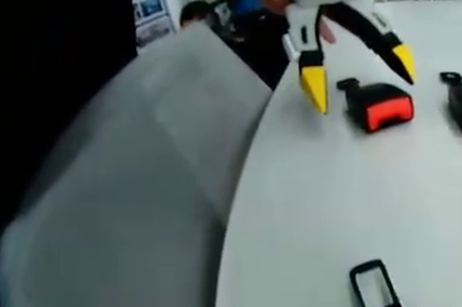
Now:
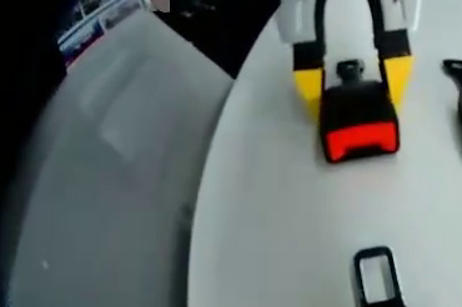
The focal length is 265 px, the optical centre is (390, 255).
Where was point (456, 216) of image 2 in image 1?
[445, 161]
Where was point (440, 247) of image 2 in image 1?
[433, 178]
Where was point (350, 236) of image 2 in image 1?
[366, 174]
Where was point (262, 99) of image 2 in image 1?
[299, 102]
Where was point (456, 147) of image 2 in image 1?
[447, 128]
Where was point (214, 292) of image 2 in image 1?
[253, 218]
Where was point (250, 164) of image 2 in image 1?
[290, 140]
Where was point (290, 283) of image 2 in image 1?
[318, 205]
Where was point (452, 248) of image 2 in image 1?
[443, 179]
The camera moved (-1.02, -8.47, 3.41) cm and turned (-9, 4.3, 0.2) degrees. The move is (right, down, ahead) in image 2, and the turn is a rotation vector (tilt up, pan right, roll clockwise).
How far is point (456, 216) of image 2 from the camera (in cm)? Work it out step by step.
Same point in image 1: (445, 161)
Lens distortion: too large to triangulate
Depth ≈ 15.9 cm
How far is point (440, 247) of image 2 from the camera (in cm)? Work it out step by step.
Same point in image 1: (433, 178)
Lens distortion: small
With the camera's turn undone = (433, 178) rotated by (9, -4.3, -0.2) degrees = (414, 131)
Shift in y = 131 - 247 = -116 px
Pixels from centre = 131 - 255 = -124 px
Depth = (focal length · move down - pixels from centre · move ahead) / shift = (265 · (-8.47) - (-124) · 3.41) / (-116) = (-2244.55 - (-422.84)) / (-116) = -1821.71 / (-116) = 15.7 cm
